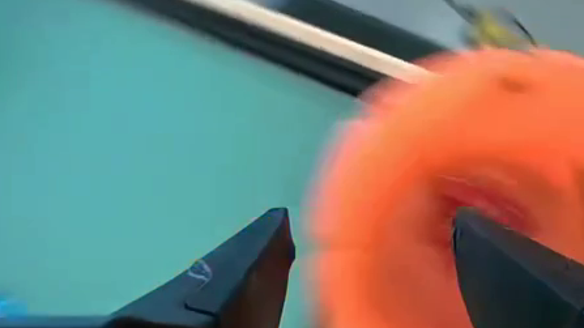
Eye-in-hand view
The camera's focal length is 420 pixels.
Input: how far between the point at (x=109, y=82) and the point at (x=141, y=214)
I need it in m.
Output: about 0.116 meters
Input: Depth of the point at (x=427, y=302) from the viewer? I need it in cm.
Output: about 27.9 centimeters
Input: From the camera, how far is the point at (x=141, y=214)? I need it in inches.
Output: about 13.4 inches
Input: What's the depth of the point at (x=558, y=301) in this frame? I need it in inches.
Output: about 2.4 inches
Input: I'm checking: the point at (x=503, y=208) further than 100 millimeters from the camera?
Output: yes
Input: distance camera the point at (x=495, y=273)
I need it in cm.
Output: about 7.9 centimeters
